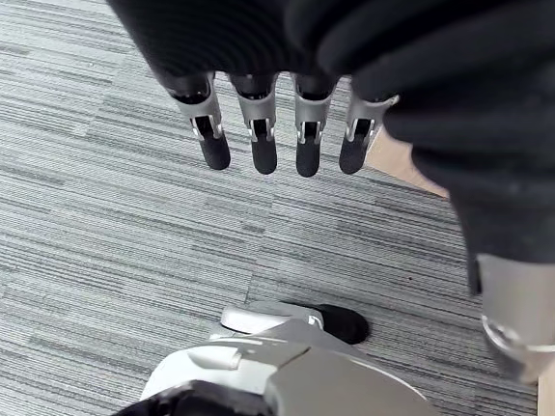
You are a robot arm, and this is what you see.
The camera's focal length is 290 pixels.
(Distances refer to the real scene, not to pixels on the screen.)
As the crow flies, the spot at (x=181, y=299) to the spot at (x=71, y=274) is 23.0 centimetres.
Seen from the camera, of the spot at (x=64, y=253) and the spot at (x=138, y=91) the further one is the spot at (x=138, y=91).
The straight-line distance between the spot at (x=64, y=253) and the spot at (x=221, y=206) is 33.0 centimetres.
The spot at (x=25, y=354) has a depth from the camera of 56.5 centimetres.
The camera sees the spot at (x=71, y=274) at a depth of 61.6 centimetres.
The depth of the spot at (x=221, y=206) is 65.6 centimetres.
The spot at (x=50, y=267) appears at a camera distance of 62.3 centimetres.
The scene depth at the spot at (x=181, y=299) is 58.9 centimetres.
